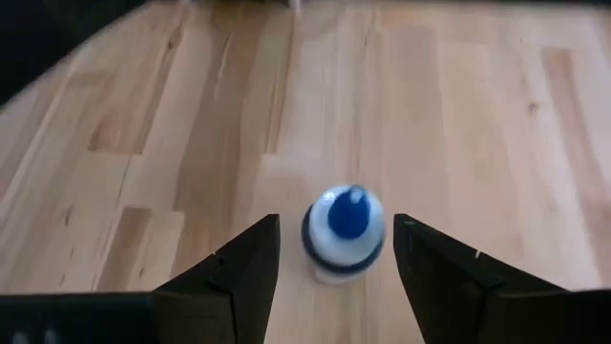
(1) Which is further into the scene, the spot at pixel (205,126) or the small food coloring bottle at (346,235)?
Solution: spot at pixel (205,126)
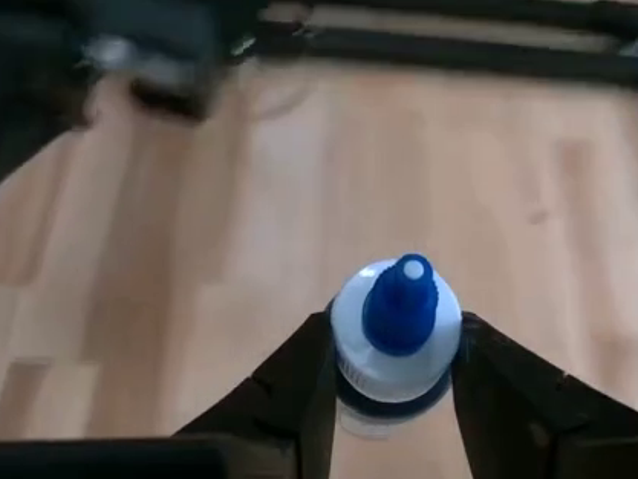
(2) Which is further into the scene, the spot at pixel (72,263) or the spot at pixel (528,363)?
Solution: spot at pixel (72,263)
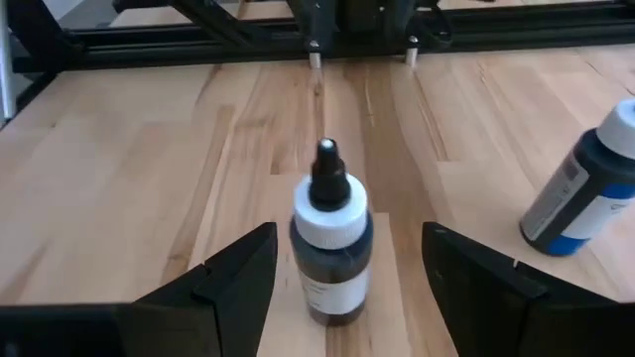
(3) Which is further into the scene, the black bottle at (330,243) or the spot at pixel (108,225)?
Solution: spot at pixel (108,225)
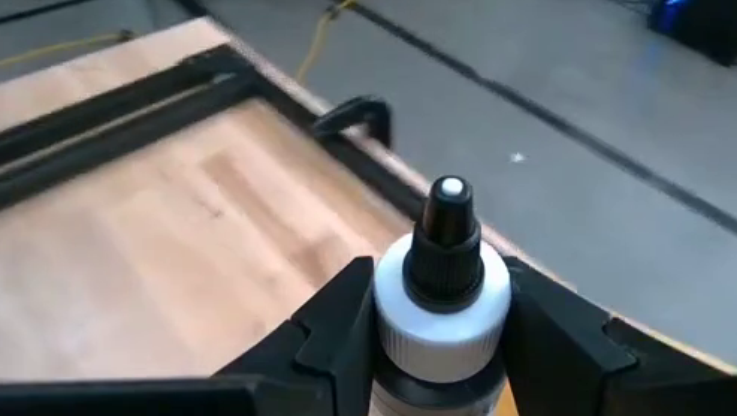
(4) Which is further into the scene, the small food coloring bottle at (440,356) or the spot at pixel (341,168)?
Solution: spot at pixel (341,168)
